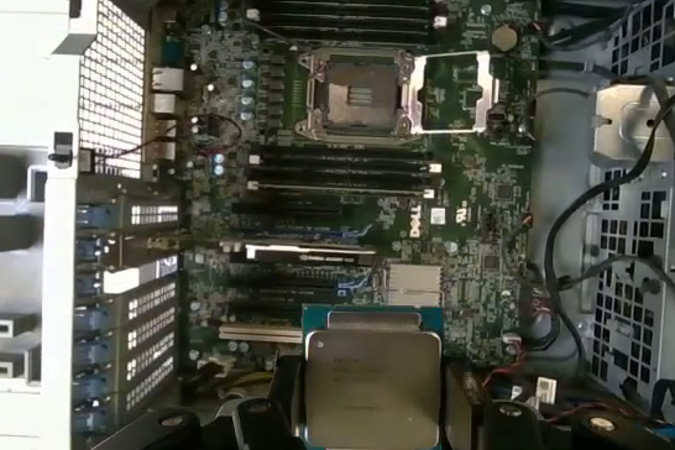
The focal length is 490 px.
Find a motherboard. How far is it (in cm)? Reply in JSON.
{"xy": [354, 157], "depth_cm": 40.1}
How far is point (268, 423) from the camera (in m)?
0.106
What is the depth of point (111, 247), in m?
0.297
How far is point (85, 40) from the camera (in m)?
0.264
